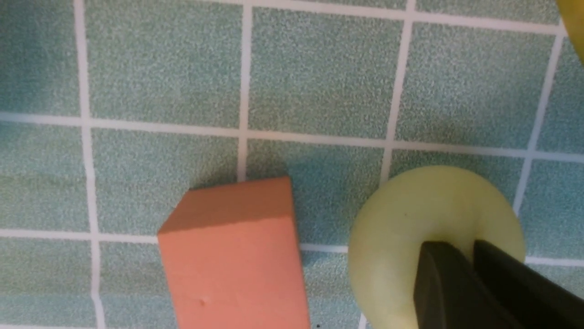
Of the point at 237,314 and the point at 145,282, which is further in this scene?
the point at 145,282

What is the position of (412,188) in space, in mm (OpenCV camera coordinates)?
(34, 5, 118)

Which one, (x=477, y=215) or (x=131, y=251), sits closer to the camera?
(x=477, y=215)

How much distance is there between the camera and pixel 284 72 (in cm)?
12.6

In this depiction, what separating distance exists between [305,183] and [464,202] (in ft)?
0.160

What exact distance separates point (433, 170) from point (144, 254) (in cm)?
9.9

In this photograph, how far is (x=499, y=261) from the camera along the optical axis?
9.9cm

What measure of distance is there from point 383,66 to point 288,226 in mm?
59

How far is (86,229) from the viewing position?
138 millimetres

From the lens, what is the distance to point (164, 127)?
0.129 meters

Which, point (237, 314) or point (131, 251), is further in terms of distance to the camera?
point (131, 251)

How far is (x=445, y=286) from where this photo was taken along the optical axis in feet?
0.291

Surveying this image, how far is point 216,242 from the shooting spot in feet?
0.337

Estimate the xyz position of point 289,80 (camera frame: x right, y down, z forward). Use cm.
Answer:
(-0.2, -2.7, 12.6)

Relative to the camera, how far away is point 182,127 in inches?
5.09

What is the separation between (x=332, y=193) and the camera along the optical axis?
5.43 inches

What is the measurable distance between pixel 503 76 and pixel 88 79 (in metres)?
0.127

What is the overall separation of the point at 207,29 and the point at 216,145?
0.035 m

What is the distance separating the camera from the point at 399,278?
11.2 centimetres

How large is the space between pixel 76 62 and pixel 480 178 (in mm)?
124

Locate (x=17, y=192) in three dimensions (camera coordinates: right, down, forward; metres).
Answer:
(-0.089, 0.007, 0.133)
